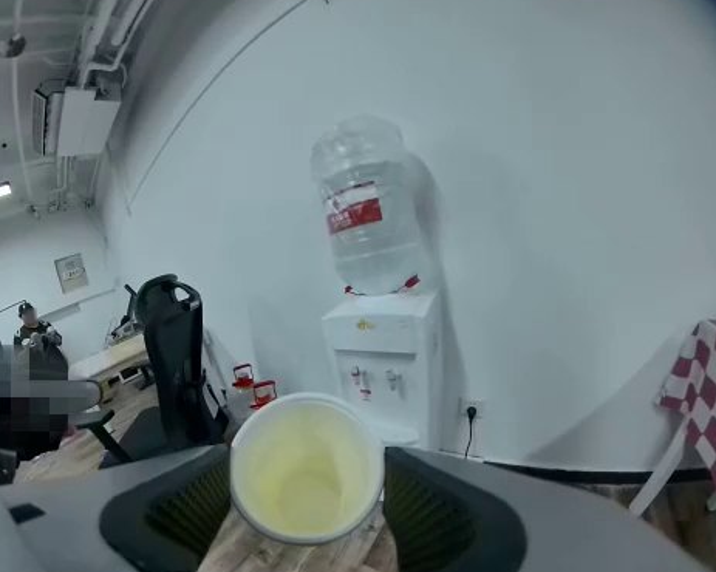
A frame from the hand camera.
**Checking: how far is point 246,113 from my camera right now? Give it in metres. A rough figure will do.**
0.95

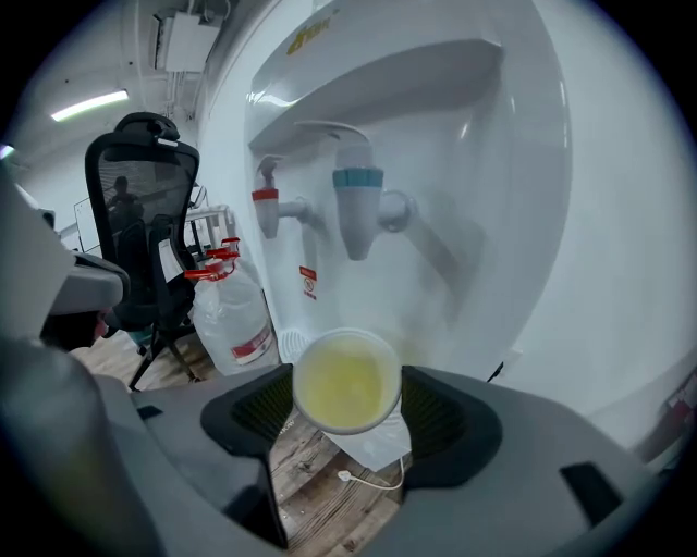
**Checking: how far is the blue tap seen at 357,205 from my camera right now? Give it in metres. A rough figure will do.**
0.07

